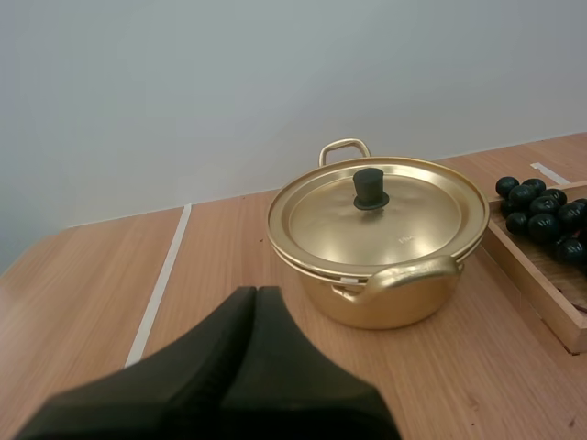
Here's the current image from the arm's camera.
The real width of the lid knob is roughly 2.1 centimetres.
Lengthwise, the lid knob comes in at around 3.2 centimetres.
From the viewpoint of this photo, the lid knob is 27.3 centimetres away.
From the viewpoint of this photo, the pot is 25.3 centimetres away.
